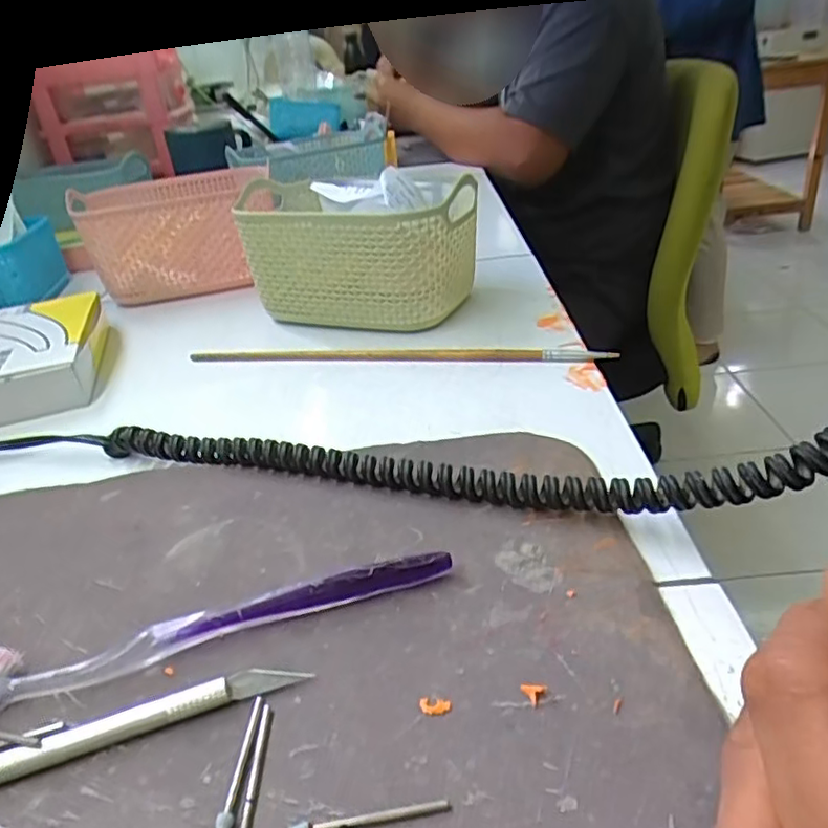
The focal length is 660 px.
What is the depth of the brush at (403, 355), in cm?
42.1
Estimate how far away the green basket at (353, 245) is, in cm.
49.6
